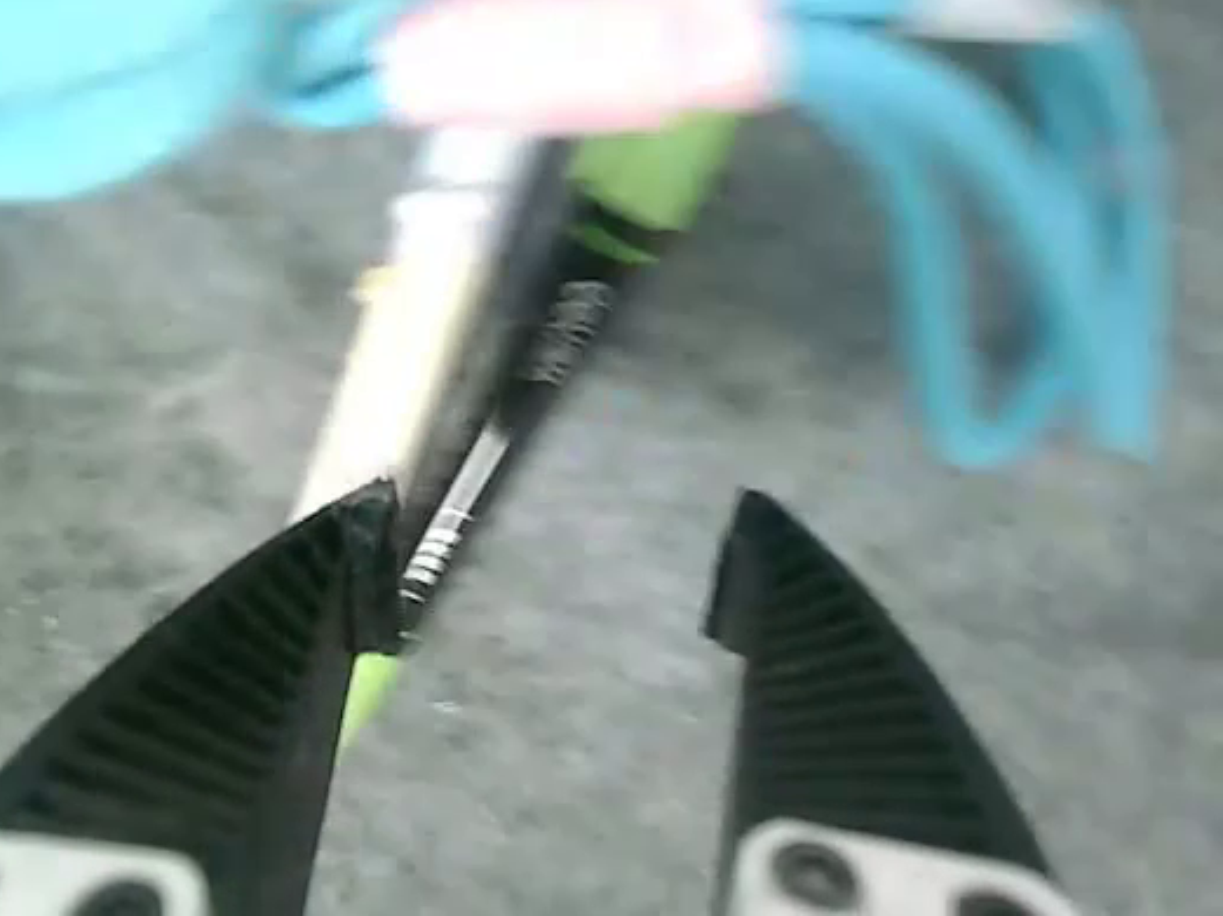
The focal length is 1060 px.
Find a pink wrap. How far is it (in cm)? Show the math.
Position in the image: (646, 41)
Edges: (381, 74), (777, 25)
Size in pixels = √((777 − 381)² + (74 − 25)²) = 399 px
Actual size ≈ 3.5 cm
Distance = focal length × actual size ÷ size in pixels = 1060 × 3.5 ÷ 399 = 9.3 cm
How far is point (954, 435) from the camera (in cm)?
15.0
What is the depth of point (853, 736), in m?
0.090
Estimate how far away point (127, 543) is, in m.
0.161
